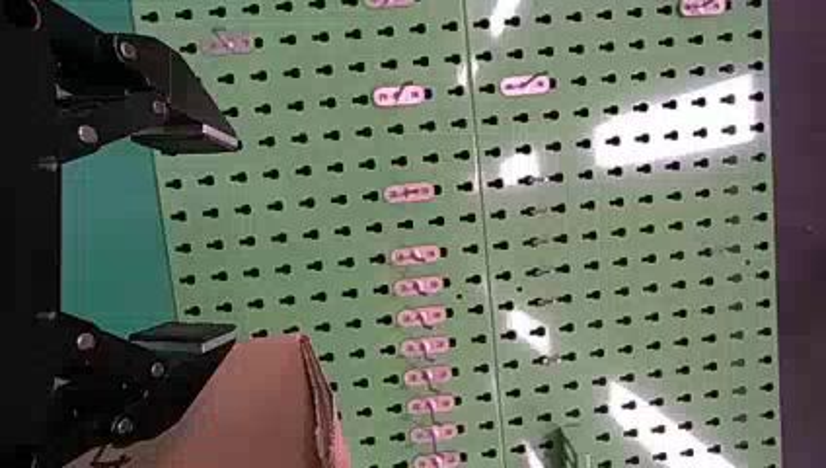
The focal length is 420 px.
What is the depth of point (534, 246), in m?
0.67
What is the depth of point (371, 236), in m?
0.65
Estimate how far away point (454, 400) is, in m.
0.69
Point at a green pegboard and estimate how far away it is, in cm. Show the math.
Pixel: (597, 215)
Edges: (168, 234), (772, 234)
Apparent span = 772 - 168 = 604 px
Real span ≈ 96.4 cm
Distance = focal length * real span / apparent span = 420 * 96.4 / 604 = 67.0 cm
